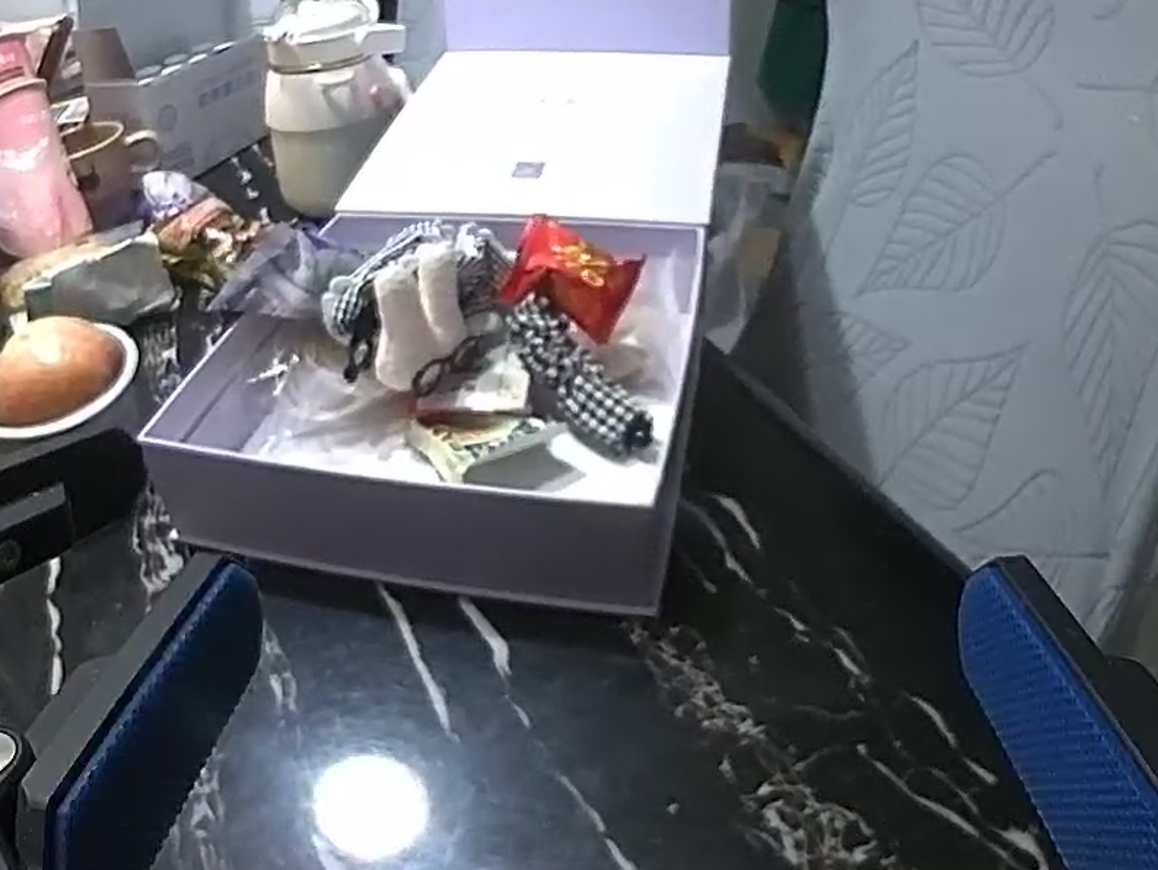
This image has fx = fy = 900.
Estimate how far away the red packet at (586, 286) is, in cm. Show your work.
True size: about 6.2 cm
Endpoints: (516, 256), (625, 303)
Size in the image = sqrt((625 - 516)^2 + (303 - 256)^2) = 119 px
Distance from the camera = focal length * true size / size in the image = 900 * 6.2 / 119 = 46.9 cm
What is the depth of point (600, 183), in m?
0.52
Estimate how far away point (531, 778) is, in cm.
27.2
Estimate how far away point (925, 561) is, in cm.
34.9
